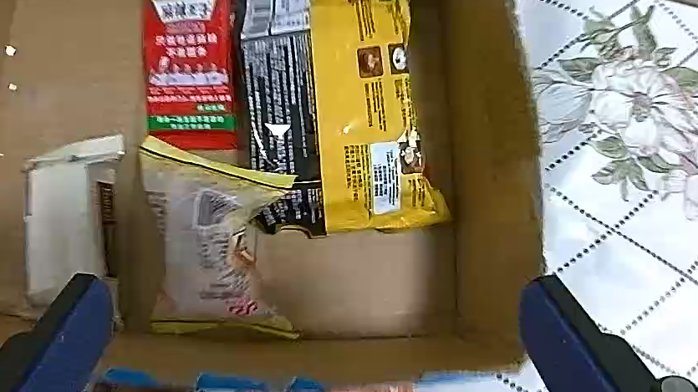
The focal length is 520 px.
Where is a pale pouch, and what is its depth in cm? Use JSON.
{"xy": [206, 236], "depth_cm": 24.4}
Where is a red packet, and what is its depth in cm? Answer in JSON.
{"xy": [189, 36], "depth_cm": 29.7}
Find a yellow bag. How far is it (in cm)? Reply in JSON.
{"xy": [377, 86], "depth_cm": 27.2}
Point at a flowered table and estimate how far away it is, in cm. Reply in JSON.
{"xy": [653, 153], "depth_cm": 27.7}
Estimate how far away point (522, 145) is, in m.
0.21
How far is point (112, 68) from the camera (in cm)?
32.1
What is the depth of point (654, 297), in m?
0.25
